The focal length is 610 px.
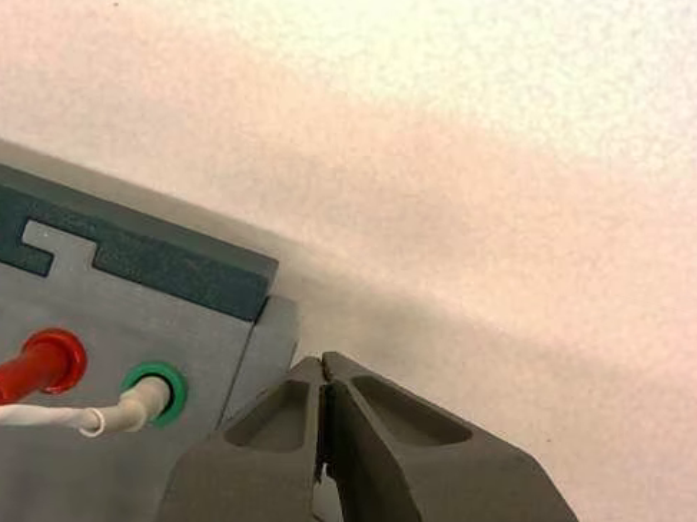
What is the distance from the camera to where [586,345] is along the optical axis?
0.224 meters

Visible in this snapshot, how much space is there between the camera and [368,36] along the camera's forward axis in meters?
0.214

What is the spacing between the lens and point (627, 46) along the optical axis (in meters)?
0.221

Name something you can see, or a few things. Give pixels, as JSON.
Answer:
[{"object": "wire sockets", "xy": [150, 391]}]

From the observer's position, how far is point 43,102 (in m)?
0.205

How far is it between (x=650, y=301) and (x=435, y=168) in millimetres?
89

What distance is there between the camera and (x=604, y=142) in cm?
22.2

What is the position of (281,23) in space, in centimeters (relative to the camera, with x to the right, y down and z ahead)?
(-2.4, -8.3, 21.1)

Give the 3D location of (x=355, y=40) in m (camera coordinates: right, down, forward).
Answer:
(0.002, -0.076, 0.214)

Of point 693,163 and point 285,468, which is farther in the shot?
point 693,163

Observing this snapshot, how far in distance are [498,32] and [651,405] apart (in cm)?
14.2

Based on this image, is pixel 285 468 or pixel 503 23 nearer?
pixel 285 468

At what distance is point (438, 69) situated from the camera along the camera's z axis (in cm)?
21.7

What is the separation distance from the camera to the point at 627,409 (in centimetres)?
22.7

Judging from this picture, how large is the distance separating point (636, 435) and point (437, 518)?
0.183 metres

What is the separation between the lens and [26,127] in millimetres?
204

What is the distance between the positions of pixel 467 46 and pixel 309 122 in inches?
2.37
